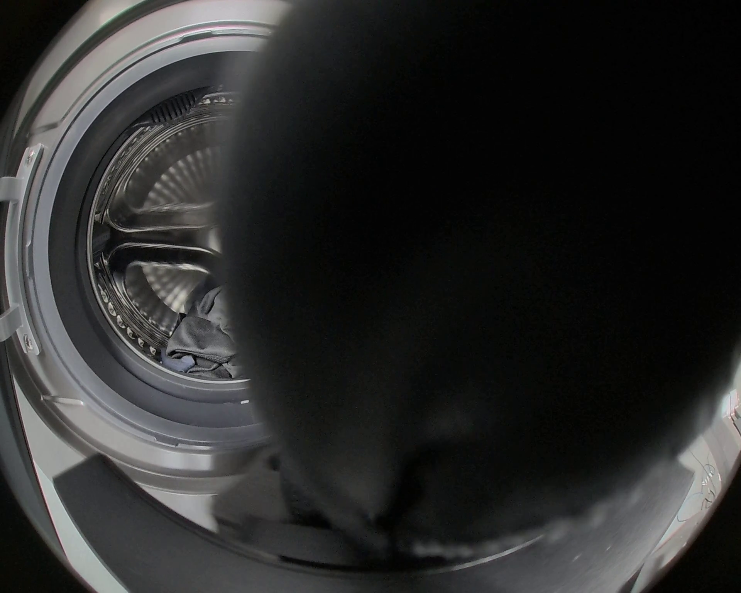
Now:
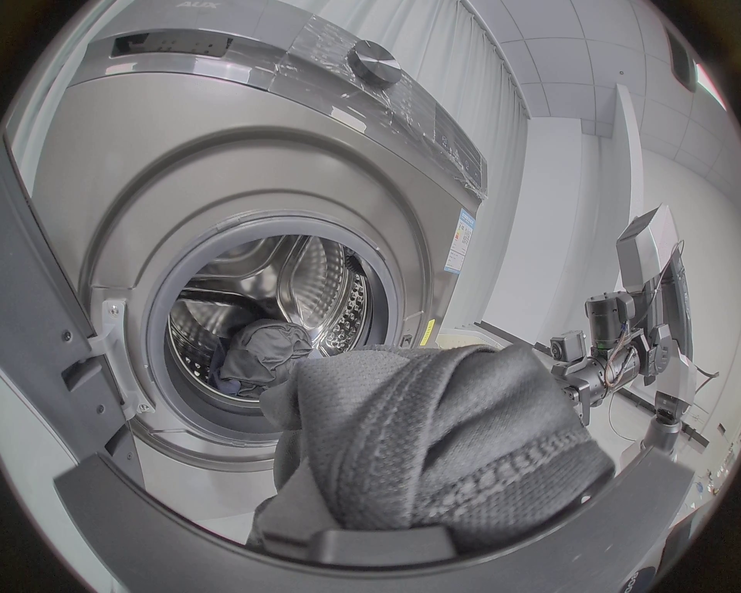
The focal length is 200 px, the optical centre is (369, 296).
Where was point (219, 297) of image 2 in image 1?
[181, 258]
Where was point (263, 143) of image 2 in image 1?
out of view
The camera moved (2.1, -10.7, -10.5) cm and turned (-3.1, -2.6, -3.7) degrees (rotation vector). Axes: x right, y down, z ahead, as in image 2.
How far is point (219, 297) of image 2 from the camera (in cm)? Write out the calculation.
Same point in image 1: (181, 258)
Lens distortion: too large to triangulate
Depth by eye ≈ 39.1 cm
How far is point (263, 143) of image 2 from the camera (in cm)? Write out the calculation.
Same point in image 1: out of view, so can't triangulate
Depth by eye ≈ 12.5 cm
